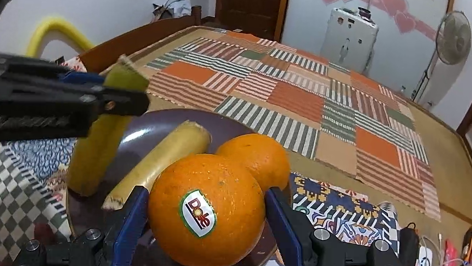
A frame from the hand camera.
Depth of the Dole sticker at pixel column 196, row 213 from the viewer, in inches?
Roughly 3.6 in from the viewpoint.
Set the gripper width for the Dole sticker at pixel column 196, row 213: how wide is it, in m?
Close to 0.020 m.
